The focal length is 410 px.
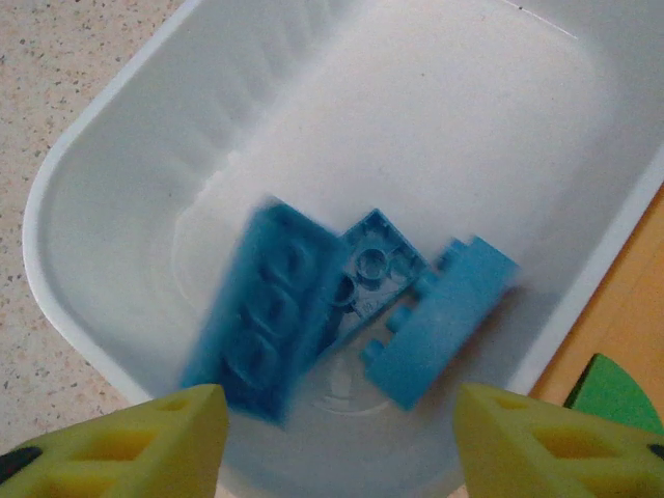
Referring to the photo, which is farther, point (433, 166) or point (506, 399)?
point (433, 166)

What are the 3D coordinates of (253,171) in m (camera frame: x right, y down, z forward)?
(-0.039, -0.039, 0.197)

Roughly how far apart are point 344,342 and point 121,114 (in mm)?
120

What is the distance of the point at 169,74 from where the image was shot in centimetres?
15.3

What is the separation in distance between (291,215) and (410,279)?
2.20 inches

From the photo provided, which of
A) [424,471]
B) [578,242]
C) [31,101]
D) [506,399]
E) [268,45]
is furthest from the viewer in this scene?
[31,101]

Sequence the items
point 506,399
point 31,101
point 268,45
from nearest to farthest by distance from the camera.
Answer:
point 506,399
point 268,45
point 31,101

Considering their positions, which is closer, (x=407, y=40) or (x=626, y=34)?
(x=626, y=34)

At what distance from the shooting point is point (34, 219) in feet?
0.427

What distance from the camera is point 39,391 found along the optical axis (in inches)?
7.20

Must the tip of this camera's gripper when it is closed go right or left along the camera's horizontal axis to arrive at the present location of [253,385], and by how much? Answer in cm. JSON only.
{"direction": "left", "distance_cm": 2.6}

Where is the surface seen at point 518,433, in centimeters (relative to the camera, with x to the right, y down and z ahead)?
(3.0, 3.0, 6.6)

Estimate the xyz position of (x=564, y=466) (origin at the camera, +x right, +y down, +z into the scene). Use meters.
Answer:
(0.033, 0.031, 0.058)

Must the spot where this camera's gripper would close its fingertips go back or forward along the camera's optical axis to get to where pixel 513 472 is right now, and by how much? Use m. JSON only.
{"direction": "back", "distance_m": 0.028}

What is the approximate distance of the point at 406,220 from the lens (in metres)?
0.182

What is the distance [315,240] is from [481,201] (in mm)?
86

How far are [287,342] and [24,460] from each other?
76mm

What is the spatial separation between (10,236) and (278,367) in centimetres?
17.1

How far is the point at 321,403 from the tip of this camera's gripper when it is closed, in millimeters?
78

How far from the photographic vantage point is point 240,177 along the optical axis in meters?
0.197

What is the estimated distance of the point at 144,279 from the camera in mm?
178

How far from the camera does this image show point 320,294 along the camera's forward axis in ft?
0.445

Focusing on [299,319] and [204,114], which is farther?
[204,114]

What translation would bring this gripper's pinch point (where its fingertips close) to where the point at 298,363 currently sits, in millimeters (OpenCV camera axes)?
(-13, 1, 38)

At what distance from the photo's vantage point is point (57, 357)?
0.611ft

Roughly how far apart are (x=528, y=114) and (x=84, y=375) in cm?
23.6

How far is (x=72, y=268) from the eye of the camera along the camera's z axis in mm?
137
